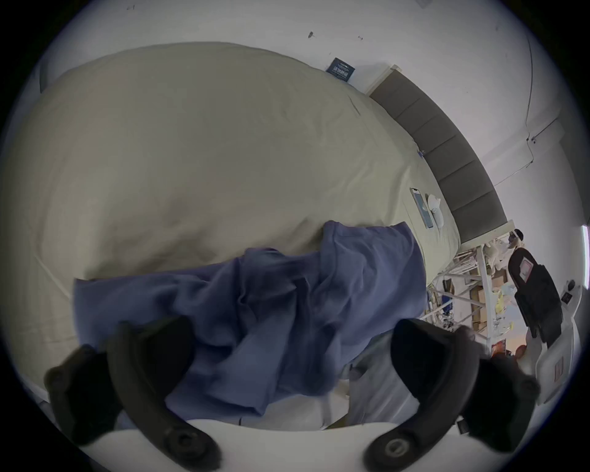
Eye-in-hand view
What is the depth value of the spot at (361,145)?
A. 0.387 metres
B. 0.252 metres
Answer: A
Distance of the spot at (191,170) from the lens?
A. 0.765 metres
B. 0.351 metres
C. 0.074 metres
D. 0.161 metres
Answer: D
Guess how far the spot at (221,141) is from the lens.
A. 0.024 metres
B. 0.048 metres
C. 0.192 metres
D. 0.096 metres
Answer: C
Quick one: depth of the spot at (185,152)?
A. 0.163 metres
B. 0.358 metres
Answer: A
